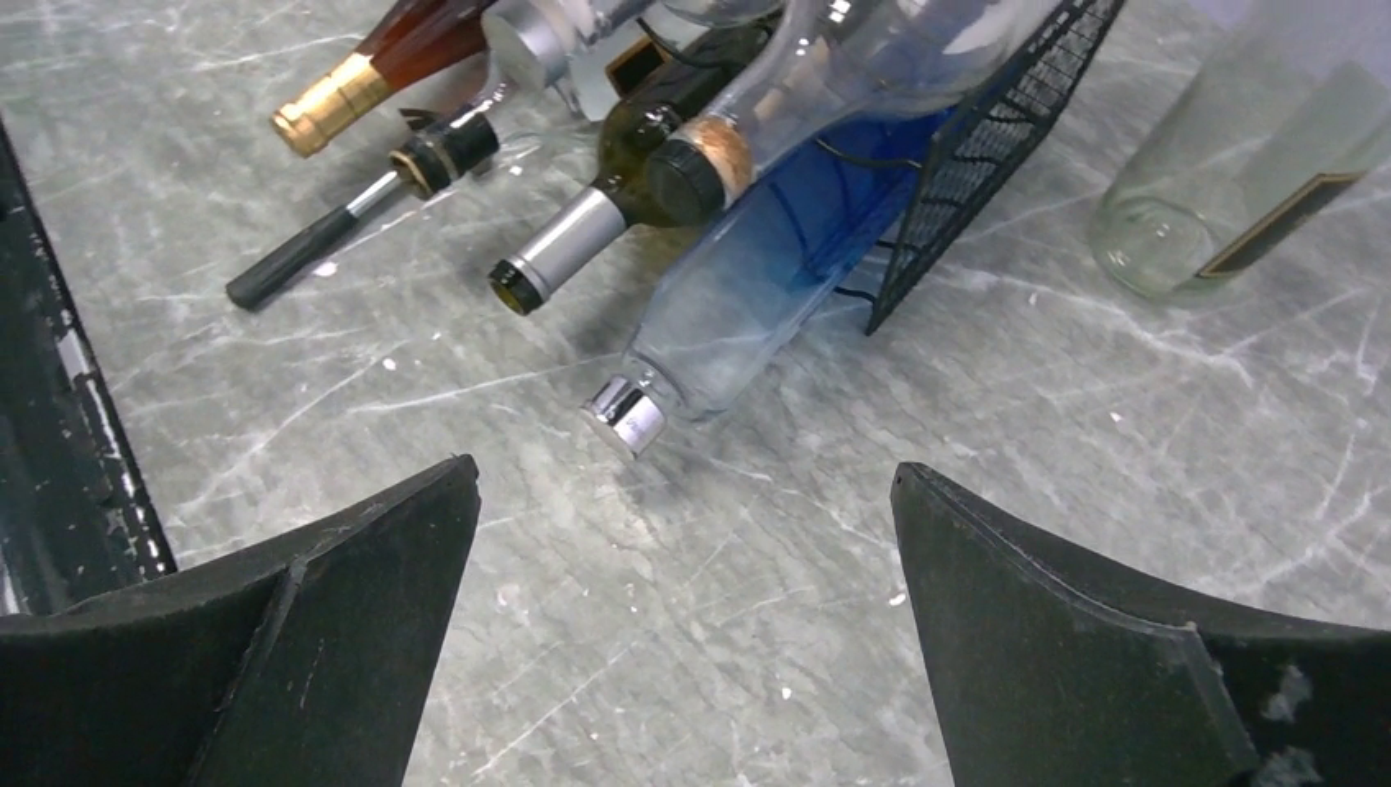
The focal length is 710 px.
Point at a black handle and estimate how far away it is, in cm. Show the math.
Position in the image: (302, 250)
Opposite edges: (234, 301), (353, 215)
Size in the image = sqrt((353 - 234)**2 + (301 - 215)**2) = 147 px
True size ~ 8.1 cm
Depth = focal length * true size / size in the image = 710 * 8.1 / 147 = 39.1 cm
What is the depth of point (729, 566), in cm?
34.3
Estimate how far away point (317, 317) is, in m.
0.399
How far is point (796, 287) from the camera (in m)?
0.327
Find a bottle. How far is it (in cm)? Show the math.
Position in the image: (740, 291)
Opposite edges: (607, 442), (854, 164)
Size in the image = sqrt((854 - 607)**2 + (442 - 164)**2) = 372 px
True size ~ 17.7 cm
Depth = focal length * true size / size in the image = 710 * 17.7 / 372 = 33.8 cm
